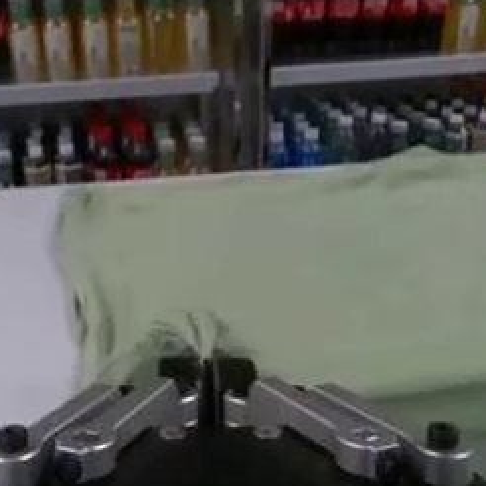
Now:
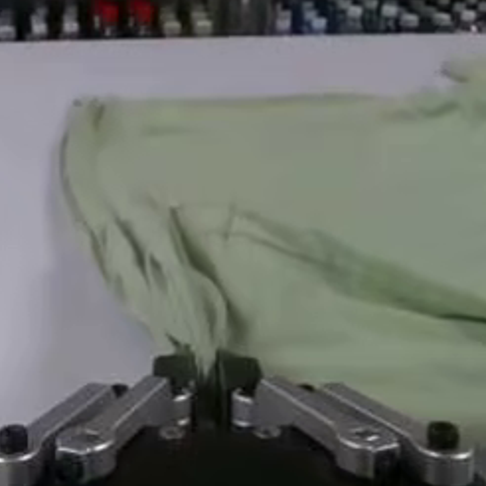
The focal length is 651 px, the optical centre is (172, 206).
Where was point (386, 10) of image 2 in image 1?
[375, 117]
